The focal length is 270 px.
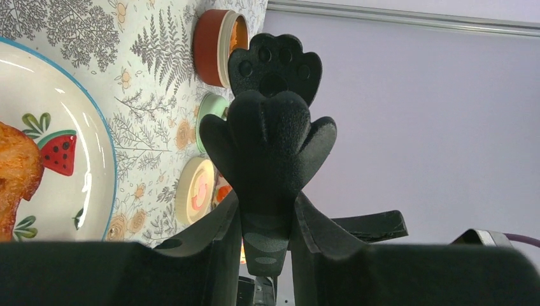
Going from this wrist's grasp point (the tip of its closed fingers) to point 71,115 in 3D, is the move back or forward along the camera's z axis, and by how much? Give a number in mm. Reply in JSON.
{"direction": "forward", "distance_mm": 52}

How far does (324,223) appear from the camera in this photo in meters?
0.092

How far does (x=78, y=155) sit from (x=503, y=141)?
98.4 centimetres

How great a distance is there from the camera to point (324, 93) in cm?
82.9

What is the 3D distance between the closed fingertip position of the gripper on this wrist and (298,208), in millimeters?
45

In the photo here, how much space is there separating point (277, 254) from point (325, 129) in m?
0.070

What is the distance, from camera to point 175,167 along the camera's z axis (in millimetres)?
407

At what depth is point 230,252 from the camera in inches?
3.38

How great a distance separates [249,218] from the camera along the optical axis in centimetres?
12.0

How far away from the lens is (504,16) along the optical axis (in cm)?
77.2

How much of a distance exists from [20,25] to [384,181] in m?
0.806

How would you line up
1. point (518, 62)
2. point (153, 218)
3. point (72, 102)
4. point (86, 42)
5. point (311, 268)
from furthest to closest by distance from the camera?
point (518, 62)
point (153, 218)
point (86, 42)
point (72, 102)
point (311, 268)

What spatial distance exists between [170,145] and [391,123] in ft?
2.147

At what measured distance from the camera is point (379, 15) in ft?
2.667

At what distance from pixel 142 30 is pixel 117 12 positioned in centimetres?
3.9

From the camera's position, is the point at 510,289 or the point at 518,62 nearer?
the point at 510,289

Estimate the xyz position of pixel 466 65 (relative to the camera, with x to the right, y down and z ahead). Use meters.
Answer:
(0.571, -0.265, 0.792)

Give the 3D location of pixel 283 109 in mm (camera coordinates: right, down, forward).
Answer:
(4, -15, 91)

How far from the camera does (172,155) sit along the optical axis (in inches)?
15.41

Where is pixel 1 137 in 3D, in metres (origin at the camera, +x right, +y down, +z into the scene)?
(-0.139, -0.010, 0.140)

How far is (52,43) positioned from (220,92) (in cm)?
35.7

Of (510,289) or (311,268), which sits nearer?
(510,289)

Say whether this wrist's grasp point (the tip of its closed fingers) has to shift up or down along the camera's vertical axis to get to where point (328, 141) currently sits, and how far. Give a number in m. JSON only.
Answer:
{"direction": "up", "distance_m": 0.024}

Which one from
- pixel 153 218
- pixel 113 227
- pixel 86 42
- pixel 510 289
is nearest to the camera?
pixel 510 289

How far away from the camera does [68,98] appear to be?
0.192 m

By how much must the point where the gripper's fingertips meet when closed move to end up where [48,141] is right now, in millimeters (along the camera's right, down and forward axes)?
(-155, -29, 41)

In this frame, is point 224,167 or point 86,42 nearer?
point 224,167
